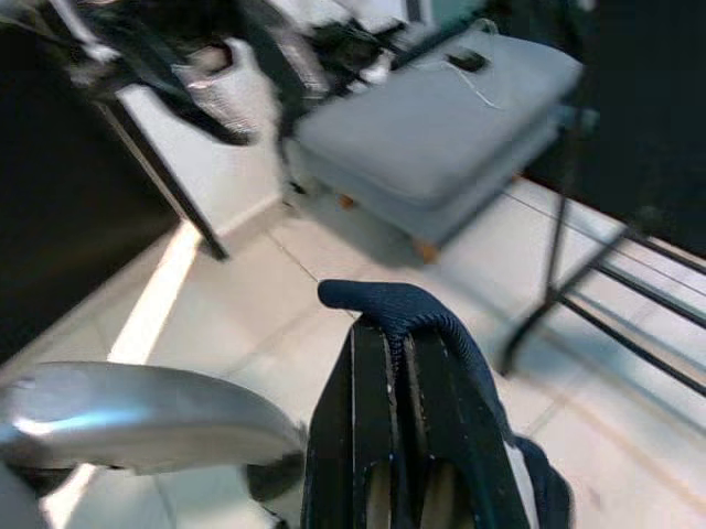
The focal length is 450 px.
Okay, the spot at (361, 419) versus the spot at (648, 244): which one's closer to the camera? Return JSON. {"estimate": "spot at (361, 419)"}
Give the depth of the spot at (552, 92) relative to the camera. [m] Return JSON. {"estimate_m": 0.905}
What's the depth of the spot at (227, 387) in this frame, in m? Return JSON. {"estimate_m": 0.495}
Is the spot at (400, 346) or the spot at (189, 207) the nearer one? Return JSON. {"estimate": "spot at (400, 346)"}
